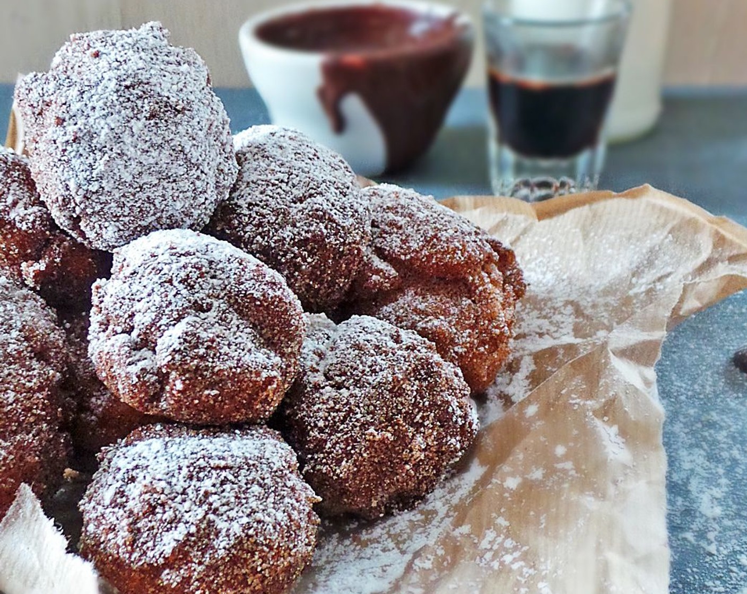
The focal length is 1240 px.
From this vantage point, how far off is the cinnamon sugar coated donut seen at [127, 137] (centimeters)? About 26.8cm
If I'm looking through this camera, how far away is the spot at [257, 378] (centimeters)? About 25.8cm
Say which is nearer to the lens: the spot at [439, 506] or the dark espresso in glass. The spot at [439, 506]
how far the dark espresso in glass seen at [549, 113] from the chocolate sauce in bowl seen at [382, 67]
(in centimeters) About 7.5cm
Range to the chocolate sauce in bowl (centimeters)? About 41.1cm
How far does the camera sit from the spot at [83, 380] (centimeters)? About 27.2cm
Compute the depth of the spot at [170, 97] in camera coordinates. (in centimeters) About 27.2cm
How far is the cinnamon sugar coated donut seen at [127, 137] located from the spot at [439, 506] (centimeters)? About 10.6cm
